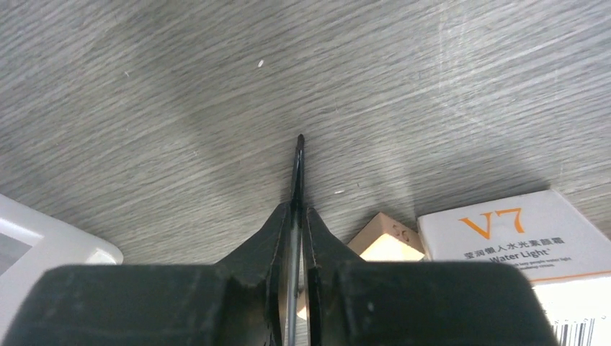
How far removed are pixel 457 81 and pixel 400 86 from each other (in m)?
0.020

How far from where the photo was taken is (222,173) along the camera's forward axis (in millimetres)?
141

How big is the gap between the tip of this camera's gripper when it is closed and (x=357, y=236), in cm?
3.2

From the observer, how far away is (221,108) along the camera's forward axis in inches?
4.92

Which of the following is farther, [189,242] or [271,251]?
[189,242]

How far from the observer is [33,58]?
0.120 metres

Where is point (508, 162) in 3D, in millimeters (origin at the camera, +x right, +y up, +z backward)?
(85, 6, -127)

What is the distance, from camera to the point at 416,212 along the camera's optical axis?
0.144 m

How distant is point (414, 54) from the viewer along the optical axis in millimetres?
108

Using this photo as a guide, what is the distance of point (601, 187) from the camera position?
0.129m

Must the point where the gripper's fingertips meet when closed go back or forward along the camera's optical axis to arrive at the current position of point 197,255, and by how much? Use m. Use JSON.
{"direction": "forward", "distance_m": 0.022}

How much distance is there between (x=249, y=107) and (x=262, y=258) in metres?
0.065

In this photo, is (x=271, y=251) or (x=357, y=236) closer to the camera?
(x=271, y=251)

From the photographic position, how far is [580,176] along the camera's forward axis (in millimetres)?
128

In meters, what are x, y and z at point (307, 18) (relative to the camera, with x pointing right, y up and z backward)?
(0.002, 0.054, -0.105)

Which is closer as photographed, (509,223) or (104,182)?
(509,223)

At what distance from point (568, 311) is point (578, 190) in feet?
0.187

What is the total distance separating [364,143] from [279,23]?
2.20 inches

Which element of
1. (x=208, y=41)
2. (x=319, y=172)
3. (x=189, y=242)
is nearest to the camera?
(x=208, y=41)

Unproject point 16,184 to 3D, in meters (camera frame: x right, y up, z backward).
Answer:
(-0.143, -0.004, -0.155)

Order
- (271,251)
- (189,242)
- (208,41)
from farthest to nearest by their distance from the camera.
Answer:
(189,242) → (208,41) → (271,251)

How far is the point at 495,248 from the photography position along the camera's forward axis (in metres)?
0.115

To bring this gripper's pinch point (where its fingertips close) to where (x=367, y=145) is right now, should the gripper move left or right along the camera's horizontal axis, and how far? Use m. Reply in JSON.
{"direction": "right", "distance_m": 0.030}

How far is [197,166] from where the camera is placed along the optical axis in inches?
5.54

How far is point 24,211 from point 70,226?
22 mm

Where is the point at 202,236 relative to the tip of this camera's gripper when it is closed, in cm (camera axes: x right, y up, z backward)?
(-4.9, -1.3, -1.4)

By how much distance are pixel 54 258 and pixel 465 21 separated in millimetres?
204
